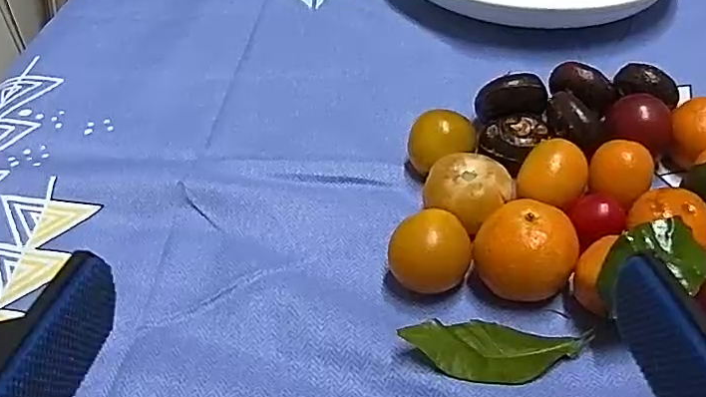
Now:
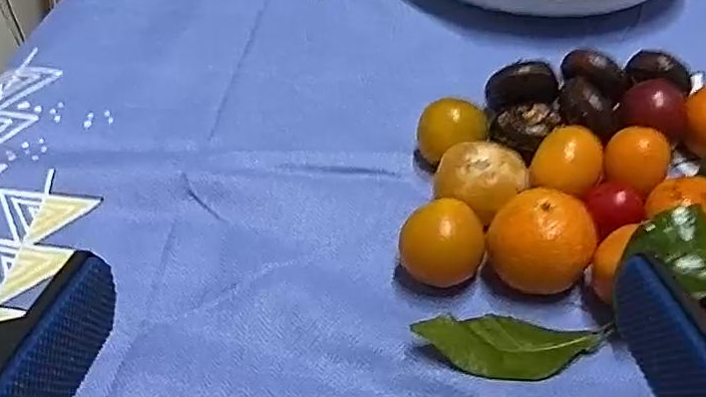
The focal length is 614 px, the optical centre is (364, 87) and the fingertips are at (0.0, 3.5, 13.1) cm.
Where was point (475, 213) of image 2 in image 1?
[461, 224]
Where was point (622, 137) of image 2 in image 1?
[607, 149]
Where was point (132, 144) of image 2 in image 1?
[130, 152]
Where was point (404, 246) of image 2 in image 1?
[393, 255]
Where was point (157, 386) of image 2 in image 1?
[154, 386]
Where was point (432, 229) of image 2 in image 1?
[419, 239]
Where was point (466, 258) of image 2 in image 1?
[453, 267]
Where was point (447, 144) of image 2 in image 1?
[436, 155]
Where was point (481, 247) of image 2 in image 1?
[467, 256]
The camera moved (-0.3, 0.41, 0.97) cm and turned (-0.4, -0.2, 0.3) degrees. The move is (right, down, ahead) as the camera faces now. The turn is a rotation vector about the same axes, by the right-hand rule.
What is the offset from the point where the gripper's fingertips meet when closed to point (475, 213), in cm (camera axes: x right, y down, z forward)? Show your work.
In image 1: (461, 224)
Lens distortion: too large to triangulate
Depth ≈ 26.1 cm
Right of the camera ≈ 4.8 cm
Down from the camera ≈ 5.5 cm
From the fingertips = (right, down, depth) - fingertips = (4.8, 5.5, 26.1) - (0.0, 3.5, 13.1) = (4.8, 2.0, 13.0) cm
Between the fingers? no
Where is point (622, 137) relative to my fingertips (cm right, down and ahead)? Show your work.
In image 1: (607, 149)
Lens distortion: too large to triangulate
Depth ≈ 28.1 cm
Right of the camera ≈ 12.7 cm
Down from the camera ≈ 2.4 cm
From the fingertips = (right, down, depth) - fingertips = (12.7, 2.4, 28.1) - (0.0, 3.5, 13.1) = (12.7, -1.1, 15.0) cm
Between the fingers? no
